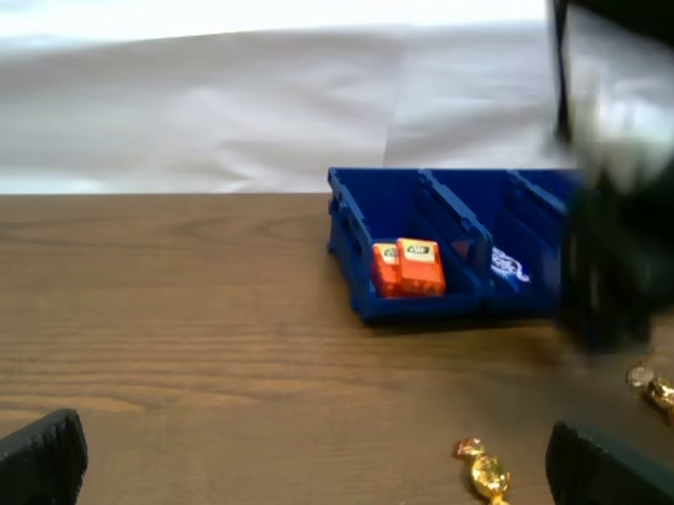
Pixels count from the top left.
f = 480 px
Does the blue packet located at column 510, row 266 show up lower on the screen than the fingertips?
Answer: no
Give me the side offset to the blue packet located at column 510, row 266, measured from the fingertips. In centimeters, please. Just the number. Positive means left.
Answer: -17.4
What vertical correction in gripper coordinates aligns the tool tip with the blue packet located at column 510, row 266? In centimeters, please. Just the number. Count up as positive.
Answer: -13.1
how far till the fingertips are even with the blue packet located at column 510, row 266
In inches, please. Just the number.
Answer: 13.9
